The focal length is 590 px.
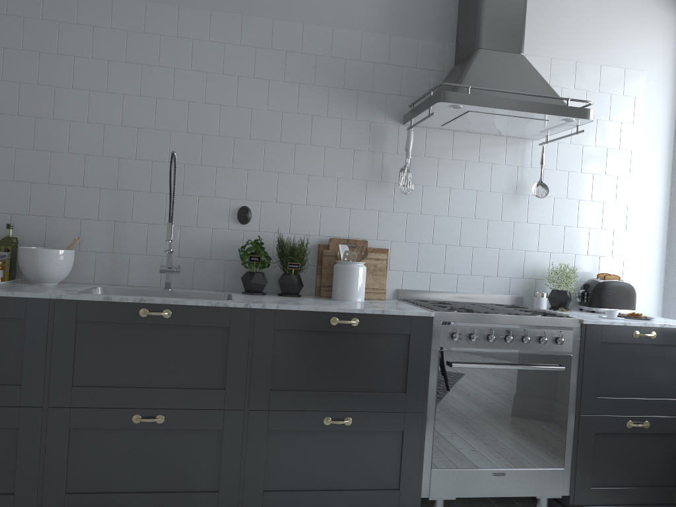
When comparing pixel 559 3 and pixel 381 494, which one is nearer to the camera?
pixel 381 494

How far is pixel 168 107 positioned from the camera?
3109 mm

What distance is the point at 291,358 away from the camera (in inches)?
104

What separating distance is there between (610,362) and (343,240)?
1.51 meters

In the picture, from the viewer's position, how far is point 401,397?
2.74 m

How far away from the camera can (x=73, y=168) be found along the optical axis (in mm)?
3026

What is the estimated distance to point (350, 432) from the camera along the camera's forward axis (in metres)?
2.70

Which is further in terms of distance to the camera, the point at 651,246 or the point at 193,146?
the point at 651,246

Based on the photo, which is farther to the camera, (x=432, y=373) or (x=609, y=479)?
(x=609, y=479)

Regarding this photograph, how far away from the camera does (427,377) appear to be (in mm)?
2762

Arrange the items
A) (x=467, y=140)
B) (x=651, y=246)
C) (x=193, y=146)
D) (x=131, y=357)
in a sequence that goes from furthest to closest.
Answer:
(x=651, y=246), (x=467, y=140), (x=193, y=146), (x=131, y=357)

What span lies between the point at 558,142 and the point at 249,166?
1.86 metres

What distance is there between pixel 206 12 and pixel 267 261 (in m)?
1.38

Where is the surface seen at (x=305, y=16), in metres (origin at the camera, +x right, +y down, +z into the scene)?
(-0.18, -1.31, 3.24)

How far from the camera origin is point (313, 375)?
8.75ft

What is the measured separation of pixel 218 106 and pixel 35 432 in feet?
5.93

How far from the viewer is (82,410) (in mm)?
2473

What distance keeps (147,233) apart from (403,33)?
71.4 inches

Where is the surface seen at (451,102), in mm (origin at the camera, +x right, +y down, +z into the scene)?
(543, -724, 2809)

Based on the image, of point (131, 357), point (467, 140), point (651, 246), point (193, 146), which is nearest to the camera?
point (131, 357)

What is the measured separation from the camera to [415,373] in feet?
9.01

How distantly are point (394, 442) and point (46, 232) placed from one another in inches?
80.3

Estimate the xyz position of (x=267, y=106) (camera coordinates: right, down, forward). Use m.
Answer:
(-0.39, -0.80, 3.21)
